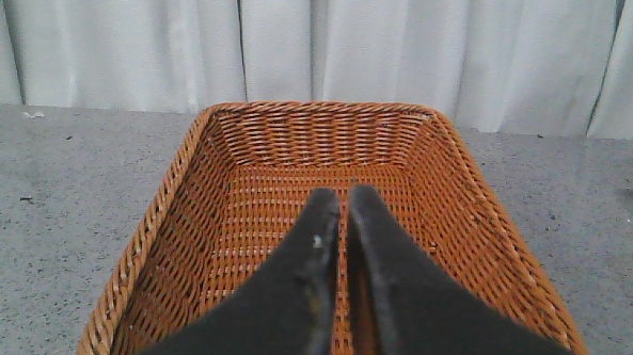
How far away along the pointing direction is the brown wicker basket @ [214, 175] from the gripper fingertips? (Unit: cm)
30.9 cm.
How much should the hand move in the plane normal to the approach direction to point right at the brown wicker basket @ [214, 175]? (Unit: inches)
Move the gripper 4.2 in left and 5.9 in down.
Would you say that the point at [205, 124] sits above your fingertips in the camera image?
Yes.
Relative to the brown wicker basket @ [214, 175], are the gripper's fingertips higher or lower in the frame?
In the frame, the gripper's fingertips appear lower than the brown wicker basket @ [214, 175].
